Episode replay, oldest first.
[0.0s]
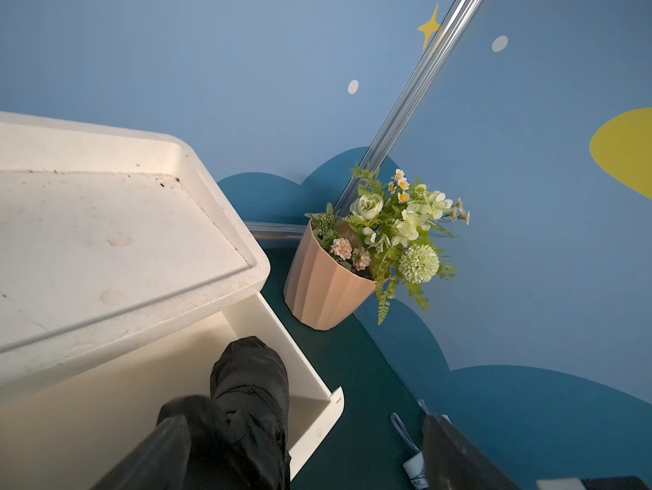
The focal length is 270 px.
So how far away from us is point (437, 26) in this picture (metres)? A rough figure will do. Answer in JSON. {"estimate_m": 0.58}
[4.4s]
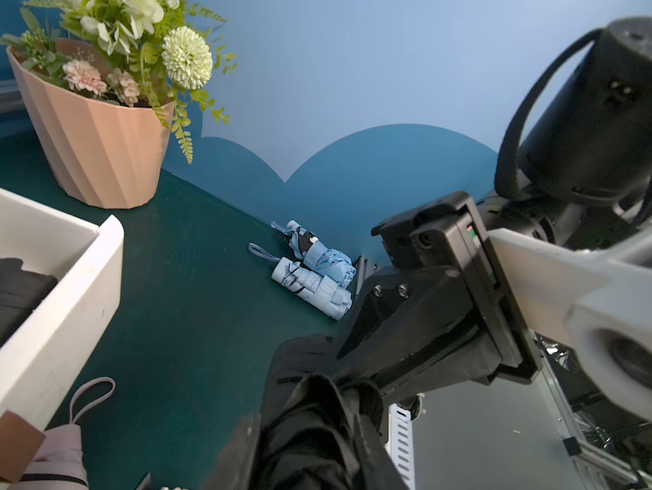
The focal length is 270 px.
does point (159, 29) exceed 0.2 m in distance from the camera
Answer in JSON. {"estimate": true}
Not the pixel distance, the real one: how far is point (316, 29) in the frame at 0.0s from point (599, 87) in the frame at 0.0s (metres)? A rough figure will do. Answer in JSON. {"estimate_m": 0.44}
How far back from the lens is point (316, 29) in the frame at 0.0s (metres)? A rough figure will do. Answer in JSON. {"estimate_m": 0.44}
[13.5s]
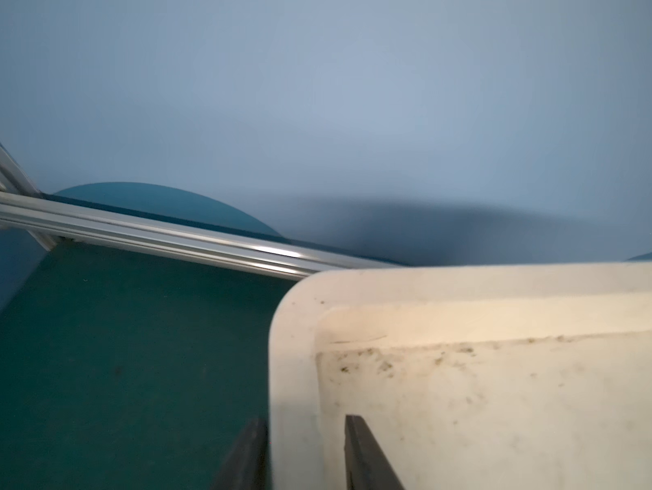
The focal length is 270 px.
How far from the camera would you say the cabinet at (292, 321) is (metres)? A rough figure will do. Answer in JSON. {"estimate_m": 0.10}
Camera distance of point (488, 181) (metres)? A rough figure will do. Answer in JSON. {"estimate_m": 0.29}
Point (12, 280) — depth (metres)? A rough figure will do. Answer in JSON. {"estimate_m": 0.35}
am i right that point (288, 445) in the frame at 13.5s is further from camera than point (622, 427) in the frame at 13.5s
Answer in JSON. {"estimate": false}
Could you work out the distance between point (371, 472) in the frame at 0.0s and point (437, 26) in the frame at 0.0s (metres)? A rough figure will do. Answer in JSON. {"estimate_m": 0.77}
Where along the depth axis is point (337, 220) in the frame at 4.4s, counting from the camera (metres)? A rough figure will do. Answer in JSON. {"estimate_m": 0.68}
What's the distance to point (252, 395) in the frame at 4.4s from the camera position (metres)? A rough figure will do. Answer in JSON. {"estimate_m": 0.35}
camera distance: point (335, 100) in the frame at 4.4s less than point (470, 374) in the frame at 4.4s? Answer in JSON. {"estimate": false}
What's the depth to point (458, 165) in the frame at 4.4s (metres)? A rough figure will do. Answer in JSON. {"estimate_m": 0.59}
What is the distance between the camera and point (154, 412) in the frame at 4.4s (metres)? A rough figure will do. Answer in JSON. {"estimate_m": 0.29}
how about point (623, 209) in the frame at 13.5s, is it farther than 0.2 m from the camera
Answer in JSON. {"estimate": true}
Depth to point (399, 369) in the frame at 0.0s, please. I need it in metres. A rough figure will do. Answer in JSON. {"estimate_m": 0.68}
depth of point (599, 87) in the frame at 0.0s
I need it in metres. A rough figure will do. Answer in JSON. {"estimate_m": 0.47}
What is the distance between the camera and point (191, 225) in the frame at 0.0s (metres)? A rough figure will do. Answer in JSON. {"estimate_m": 0.27}
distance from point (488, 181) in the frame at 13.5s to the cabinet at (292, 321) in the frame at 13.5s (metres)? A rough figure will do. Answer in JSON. {"estimate_m": 0.27}
